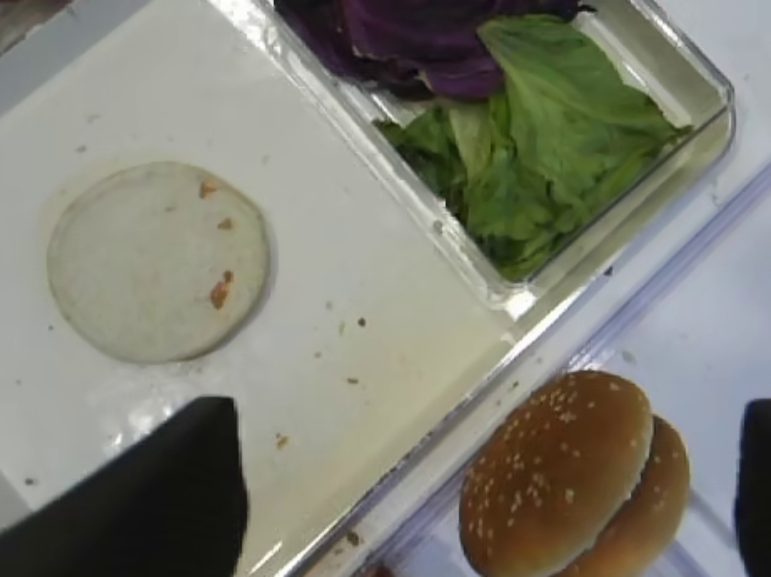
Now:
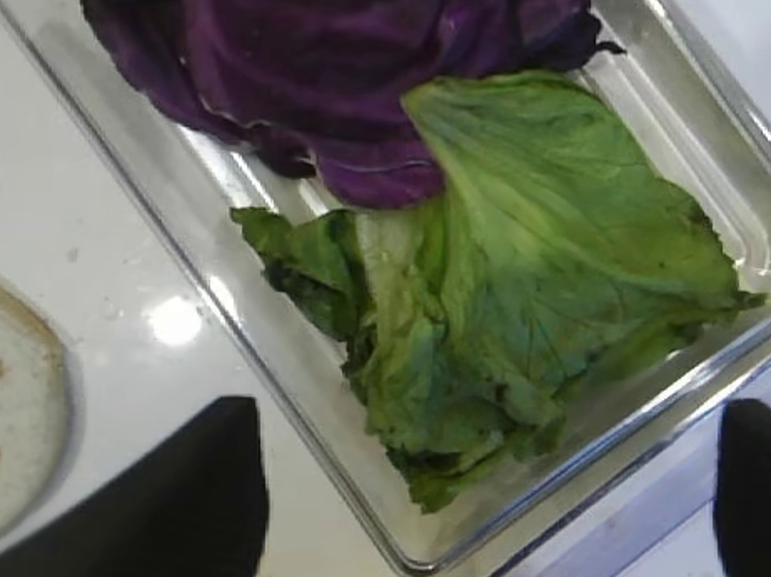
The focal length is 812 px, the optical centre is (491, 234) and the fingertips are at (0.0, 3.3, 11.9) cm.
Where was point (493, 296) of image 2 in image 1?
[537, 138]
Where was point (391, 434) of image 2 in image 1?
[483, 227]
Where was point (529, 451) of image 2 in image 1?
[568, 226]
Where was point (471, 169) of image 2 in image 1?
[518, 68]
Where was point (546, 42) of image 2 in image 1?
[551, 3]
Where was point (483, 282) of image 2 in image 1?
[531, 129]
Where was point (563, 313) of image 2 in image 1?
[578, 150]
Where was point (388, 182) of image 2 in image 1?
[469, 82]
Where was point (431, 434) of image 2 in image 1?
[507, 225]
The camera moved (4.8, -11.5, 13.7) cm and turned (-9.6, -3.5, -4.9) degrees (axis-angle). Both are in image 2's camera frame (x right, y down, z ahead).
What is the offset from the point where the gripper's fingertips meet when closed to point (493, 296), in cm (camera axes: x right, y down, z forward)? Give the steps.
In image 1: (537, 138)
Lens distortion: small
Without the rotation = (537, 138) rotated by (9.6, 3.5, 4.9) degrees = (604, 2)
Shift in y = 2 - 296 = -294 px
Pixels from centre = 2 - 234 = -232 px
Depth = (focal length * move down - pixels from centre * move ahead) / shift = (812 * (-11.5) - (-232) * 13.7) / (-294) = (-9338 - (-3178.4)) / (-294) = -6159.6 / (-294) = 21.0 cm
Right of the camera = (x - centre x) * depth / focal length = (493 - 491) * 21.0 / 812 = 0.1 cm
Down from the camera = (y - centre y) * depth / focal length = (296 - 234) * 21.0 / 812 = 1.6 cm
Offset = (right, down, depth) - fingertips = (0.1, 1.6, 21.0) - (0.0, 3.3, 11.9) = (0.1, -1.7, 9.1) cm
Would the fingertips close on that exact spot? no
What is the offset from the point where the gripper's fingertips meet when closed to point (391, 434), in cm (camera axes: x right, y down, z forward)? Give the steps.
In image 1: (483, 227)
Lens distortion: small
Without the rotation = (483, 227) rotated by (9.6, 3.5, 4.9) degrees = (539, 91)
Shift in y = 91 - 434 = -343 px
Pixels from centre = 91 - 234 = -143 px
Depth = (focal length * move down - pixels from centre * move ahead) / shift = (812 * (-11.5) - (-143) * 13.7) / (-343) = (-9338 - (-1959.1)) / (-343) = -7378.9 / (-343) = 21.5 cm
Right of the camera = (x - centre x) * depth / focal length = (391 - 491) * 21.5 / 812 = -2.6 cm
Down from the camera = (y - centre y) * depth / focal length = (434 - 234) * 21.5 / 812 = 5.3 cm
Offset = (right, down, depth) - fingertips = (-2.6, 5.3, 21.5) - (0.0, 3.3, 11.9) = (-2.6, 2.0, 9.6) cm
Would the fingertips close on that exact spot? no
